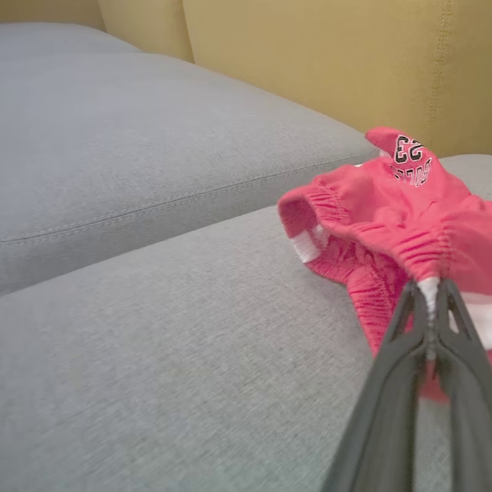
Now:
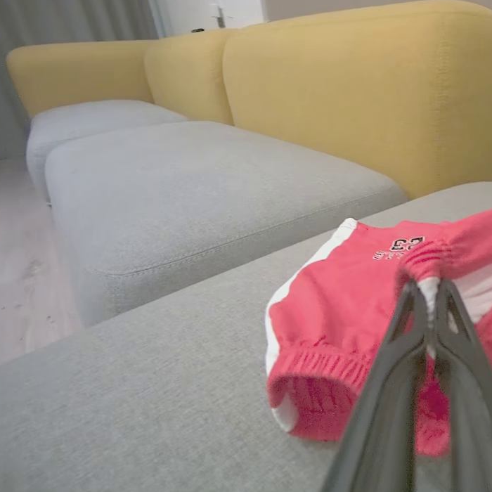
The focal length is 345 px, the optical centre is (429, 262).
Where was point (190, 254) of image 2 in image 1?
[100, 219]
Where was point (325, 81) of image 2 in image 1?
[301, 14]
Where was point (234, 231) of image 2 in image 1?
[165, 191]
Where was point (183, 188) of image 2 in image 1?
[105, 130]
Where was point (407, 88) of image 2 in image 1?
[400, 30]
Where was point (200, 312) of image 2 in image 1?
[72, 321]
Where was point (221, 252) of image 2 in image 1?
[144, 218]
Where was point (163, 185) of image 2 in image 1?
[80, 124]
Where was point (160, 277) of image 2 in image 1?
[56, 248]
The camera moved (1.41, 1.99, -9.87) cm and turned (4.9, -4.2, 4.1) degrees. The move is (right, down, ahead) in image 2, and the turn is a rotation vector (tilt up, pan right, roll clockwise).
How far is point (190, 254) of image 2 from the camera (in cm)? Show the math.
In image 1: (100, 219)
Lens distortion: too large to triangulate
Estimated depth ≈ 46.5 cm
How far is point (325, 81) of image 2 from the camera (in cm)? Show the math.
In image 1: (301, 14)
Lens distortion: too large to triangulate
Estimated depth ≈ 86.4 cm
